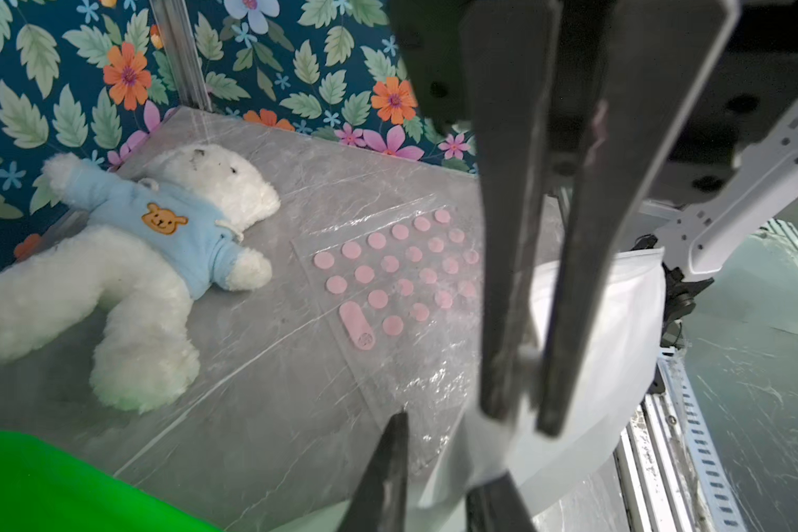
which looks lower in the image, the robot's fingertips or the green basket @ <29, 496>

the green basket @ <29, 496>

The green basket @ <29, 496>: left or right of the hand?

left

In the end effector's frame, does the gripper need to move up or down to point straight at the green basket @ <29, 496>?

down

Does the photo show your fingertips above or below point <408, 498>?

above

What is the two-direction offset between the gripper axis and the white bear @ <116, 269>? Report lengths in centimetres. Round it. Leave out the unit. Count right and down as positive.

(-31, 10)

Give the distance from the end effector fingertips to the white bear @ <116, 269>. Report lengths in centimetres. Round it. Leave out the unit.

39

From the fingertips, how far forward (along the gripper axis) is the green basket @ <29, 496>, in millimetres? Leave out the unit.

76

